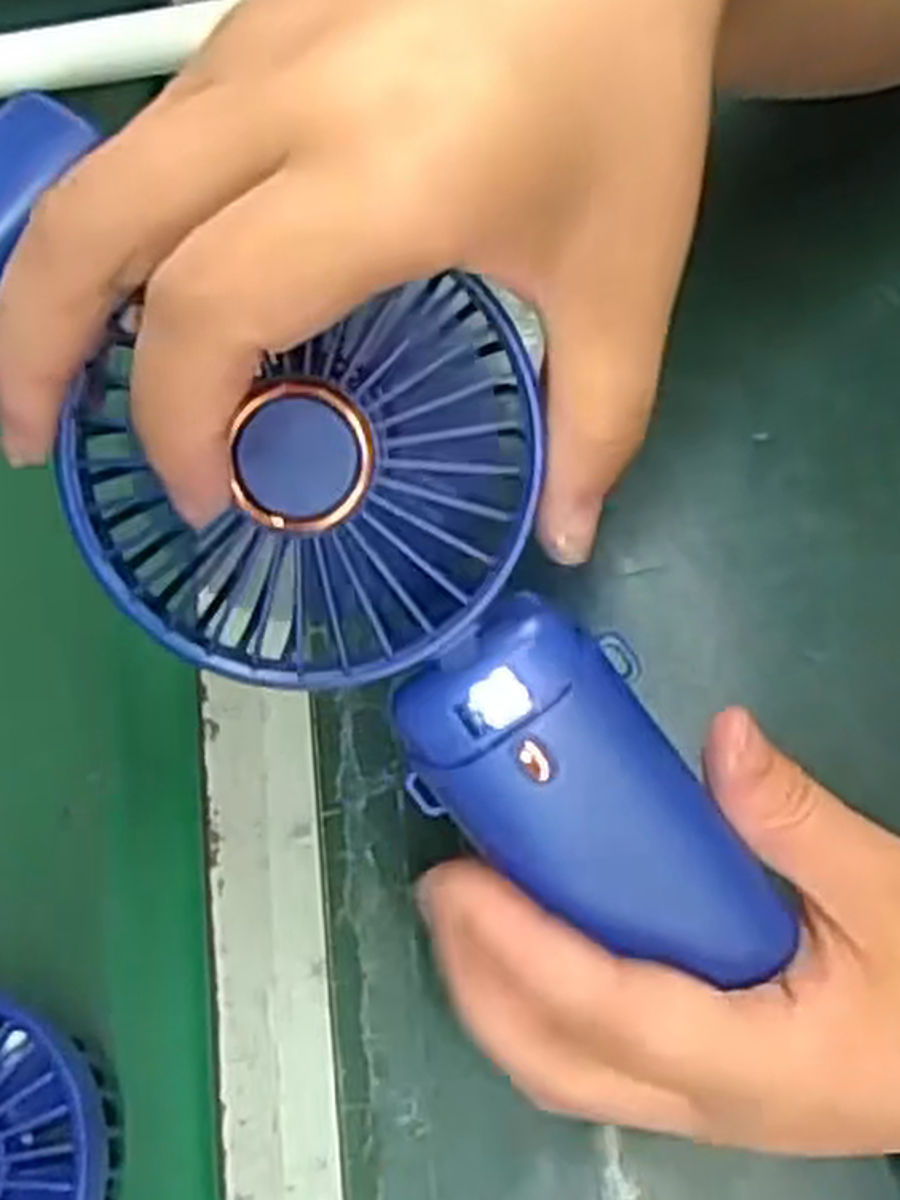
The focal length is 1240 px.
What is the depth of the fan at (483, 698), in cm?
23.8
